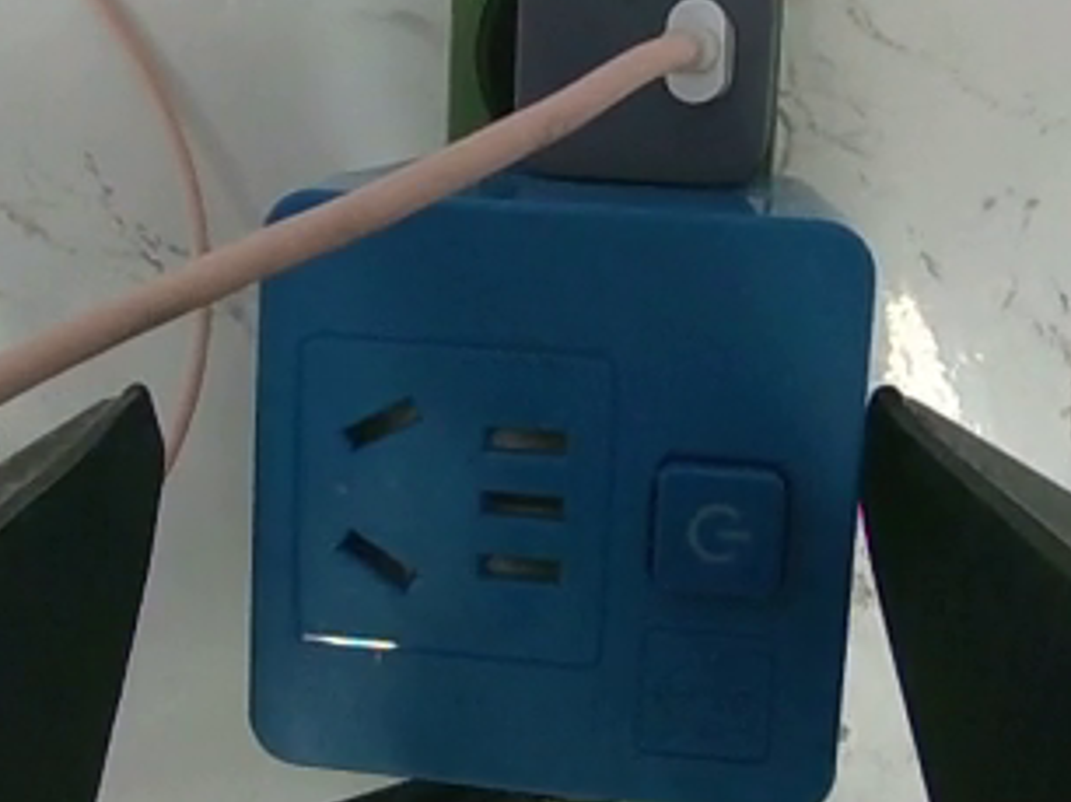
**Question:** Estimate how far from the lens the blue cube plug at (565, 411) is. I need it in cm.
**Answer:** 13.0 centimetres

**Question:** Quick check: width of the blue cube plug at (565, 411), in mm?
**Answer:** 58 millimetres

